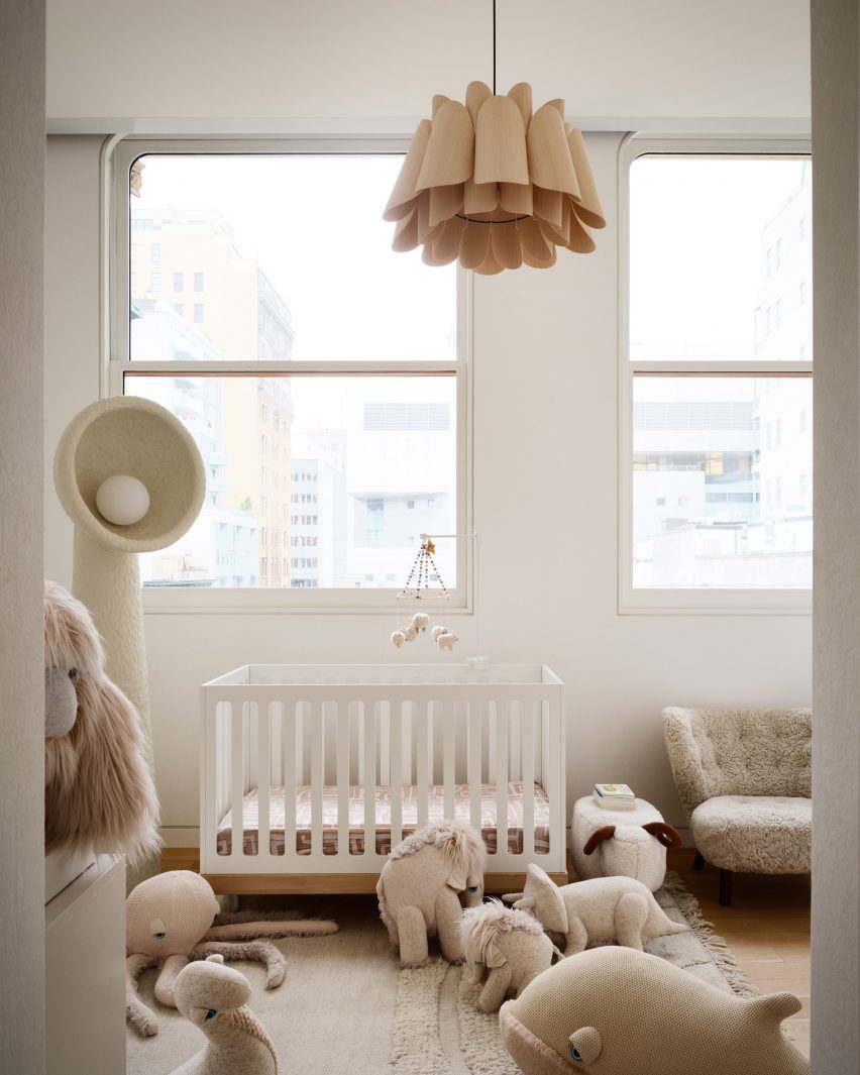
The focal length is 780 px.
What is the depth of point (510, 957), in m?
1.769
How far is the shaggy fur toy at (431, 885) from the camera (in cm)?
202.5
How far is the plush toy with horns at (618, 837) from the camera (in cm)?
225.0
